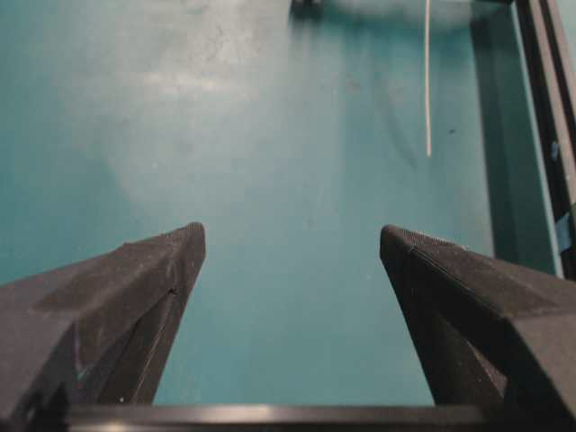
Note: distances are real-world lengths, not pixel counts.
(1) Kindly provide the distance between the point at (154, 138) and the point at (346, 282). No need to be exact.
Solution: about 15 centimeters
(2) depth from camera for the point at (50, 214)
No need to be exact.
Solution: about 31 centimeters
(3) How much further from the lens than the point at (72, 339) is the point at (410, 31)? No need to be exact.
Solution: about 33 centimeters
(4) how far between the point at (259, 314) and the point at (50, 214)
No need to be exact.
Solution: about 13 centimeters
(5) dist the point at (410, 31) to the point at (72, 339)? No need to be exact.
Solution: about 38 centimeters
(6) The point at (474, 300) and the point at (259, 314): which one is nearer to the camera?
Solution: the point at (474, 300)
